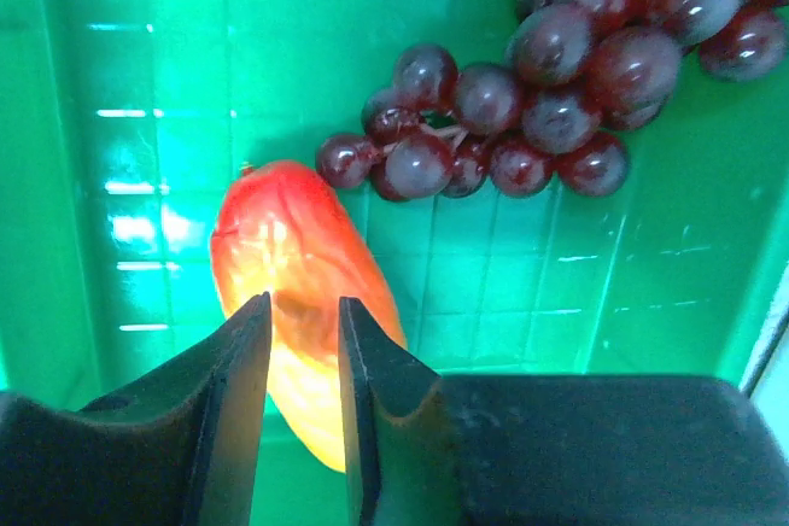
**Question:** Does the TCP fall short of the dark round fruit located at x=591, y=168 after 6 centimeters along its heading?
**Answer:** No

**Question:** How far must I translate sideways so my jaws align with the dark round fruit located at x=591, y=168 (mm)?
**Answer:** 83 right

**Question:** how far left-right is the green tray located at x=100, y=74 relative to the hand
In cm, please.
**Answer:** 6.9 left

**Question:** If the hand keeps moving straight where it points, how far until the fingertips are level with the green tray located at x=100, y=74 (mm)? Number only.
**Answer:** 71

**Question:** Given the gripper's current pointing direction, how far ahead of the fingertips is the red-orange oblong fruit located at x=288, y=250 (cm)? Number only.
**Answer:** 1.7

